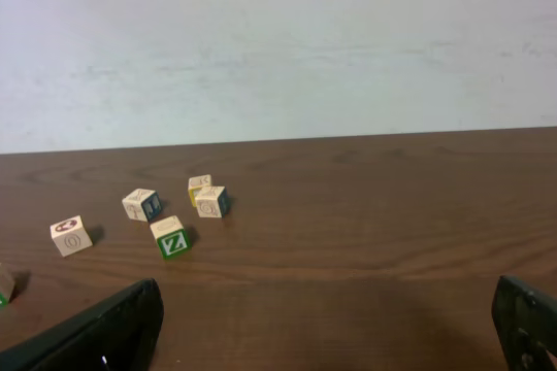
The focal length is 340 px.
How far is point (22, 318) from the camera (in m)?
0.30
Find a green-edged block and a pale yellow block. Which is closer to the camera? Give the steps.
Green-edged block: pixel (173, 242), depth ≈ 36.1 cm
Pale yellow block: pixel (198, 181), depth ≈ 44.2 cm
Compare the depths: 36.1 < 44.2
Closer: green-edged block
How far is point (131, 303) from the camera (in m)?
0.08
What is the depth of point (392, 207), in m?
0.42
